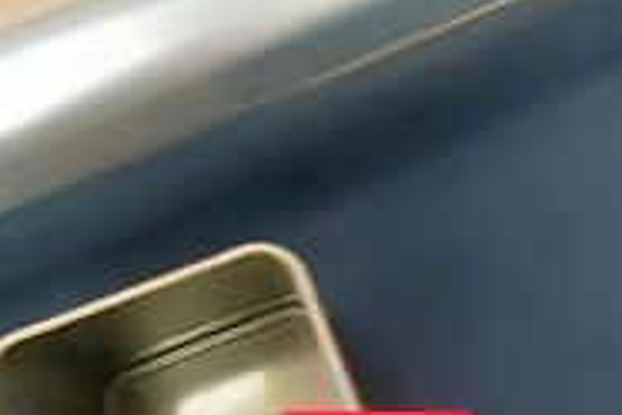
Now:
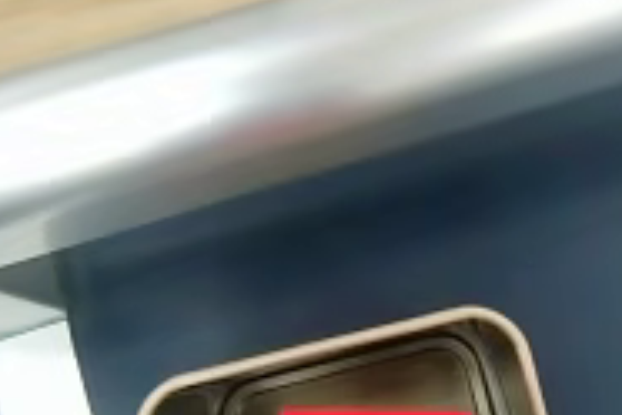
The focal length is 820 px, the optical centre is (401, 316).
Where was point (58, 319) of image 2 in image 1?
out of view
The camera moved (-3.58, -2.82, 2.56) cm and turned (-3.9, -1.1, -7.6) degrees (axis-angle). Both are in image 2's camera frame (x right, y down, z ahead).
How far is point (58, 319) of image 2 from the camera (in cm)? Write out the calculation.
In image 1: out of view, so can't triangulate
Estimated depth ≈ 22.6 cm
